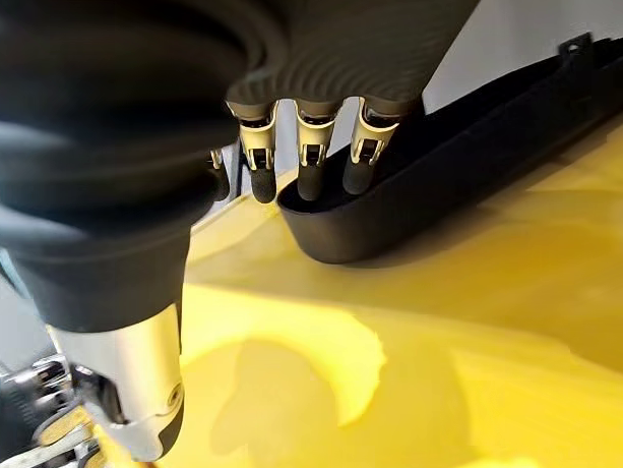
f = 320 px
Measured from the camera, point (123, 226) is 0.053 metres away.
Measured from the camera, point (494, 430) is 0.130 metres away.
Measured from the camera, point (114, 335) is 0.070 metres away.
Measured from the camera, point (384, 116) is 0.135 metres away.
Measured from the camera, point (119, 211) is 0.053 metres away.
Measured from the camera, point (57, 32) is 0.037 metres away.
